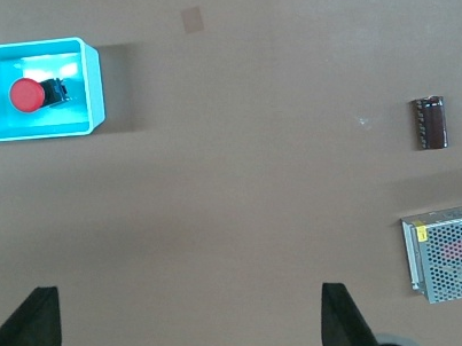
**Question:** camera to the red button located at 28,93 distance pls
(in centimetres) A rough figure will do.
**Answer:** 49

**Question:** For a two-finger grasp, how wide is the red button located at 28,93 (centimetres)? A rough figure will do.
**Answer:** 4

